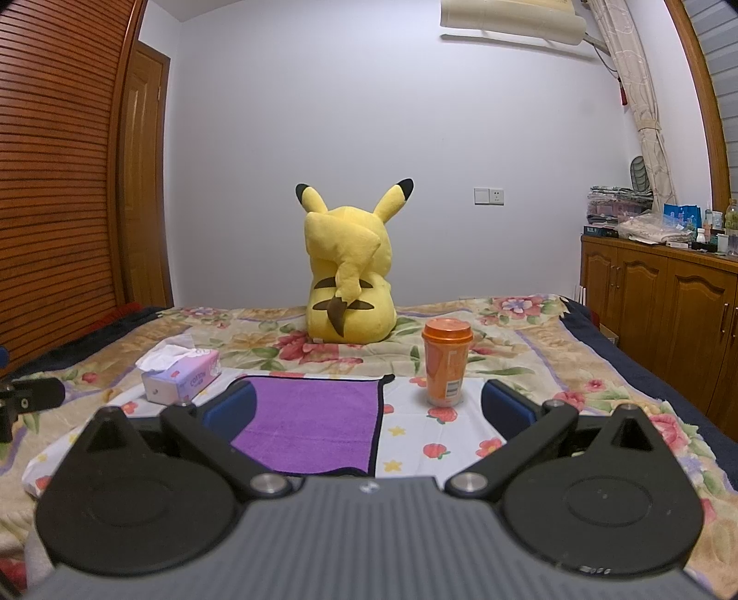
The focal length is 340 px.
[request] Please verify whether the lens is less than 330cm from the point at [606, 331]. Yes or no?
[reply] Yes.
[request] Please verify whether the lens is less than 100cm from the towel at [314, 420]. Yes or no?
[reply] Yes.
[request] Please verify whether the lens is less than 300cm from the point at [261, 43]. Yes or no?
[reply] Yes.
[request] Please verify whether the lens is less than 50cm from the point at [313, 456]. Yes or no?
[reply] Yes.
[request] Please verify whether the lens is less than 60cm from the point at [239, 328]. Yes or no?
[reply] No.
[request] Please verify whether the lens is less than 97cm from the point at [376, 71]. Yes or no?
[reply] No.
